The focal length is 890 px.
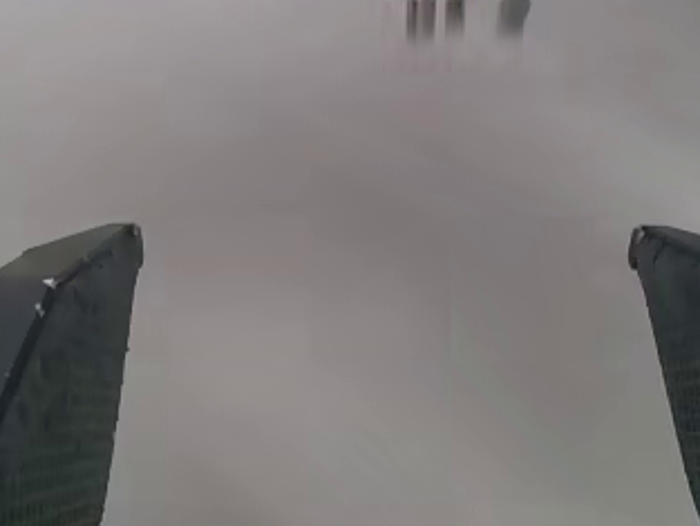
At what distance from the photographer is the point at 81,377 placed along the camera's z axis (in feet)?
0.259

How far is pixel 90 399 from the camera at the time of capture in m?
0.081

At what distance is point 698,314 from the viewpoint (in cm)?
9.1

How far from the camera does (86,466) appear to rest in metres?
0.079

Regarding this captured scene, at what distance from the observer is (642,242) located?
4.16 inches
